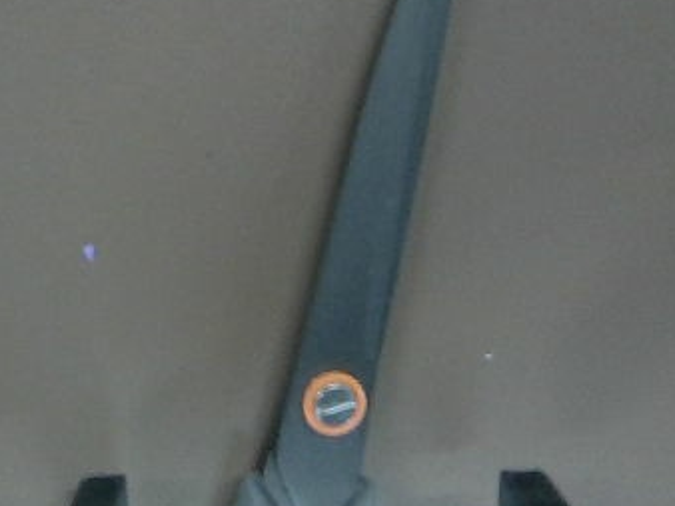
the depth at the spot at pixel (394, 499)? [m] Format: JSON
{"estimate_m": 0.173}

need distance the spot at pixel (270, 129) to the spot at pixel (502, 193)
[m] Format: JSON
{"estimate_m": 0.042}

Of the two, the spot at pixel (502, 193) and the spot at pixel (30, 111), which one is farther back? Format: JSON
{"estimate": "spot at pixel (502, 193)"}

Find the depth of the spot at pixel (270, 129). [m] Format: JSON
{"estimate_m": 0.151}

Can you tell if the spot at pixel (190, 331) is more than 0.2 m away from the camera? Format: JSON
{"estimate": false}

Please give distance of the spot at pixel (60, 471) from the spot at pixel (30, 111). [m] Format: JSON
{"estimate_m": 0.061}

